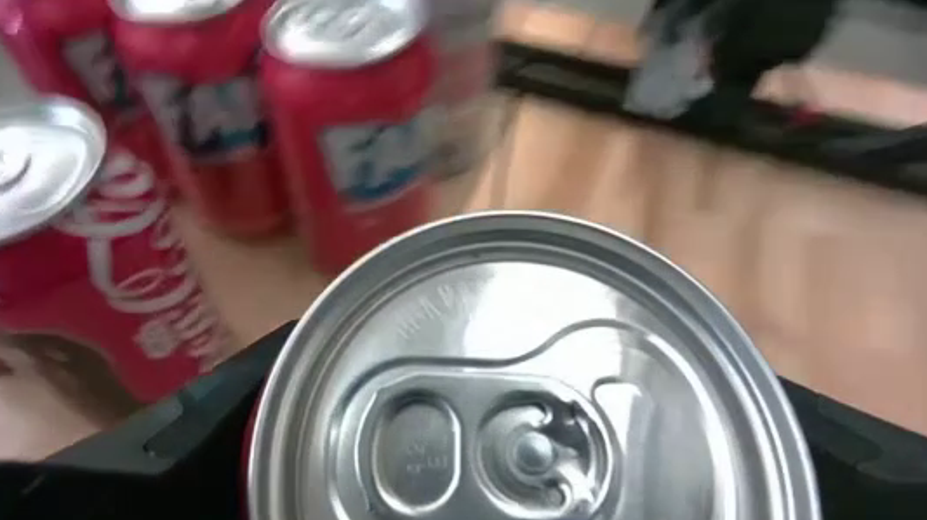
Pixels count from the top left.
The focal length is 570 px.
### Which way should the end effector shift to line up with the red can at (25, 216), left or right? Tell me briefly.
From what I can see, left.

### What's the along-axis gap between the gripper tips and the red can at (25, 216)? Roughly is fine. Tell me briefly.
Around 32 mm forward.

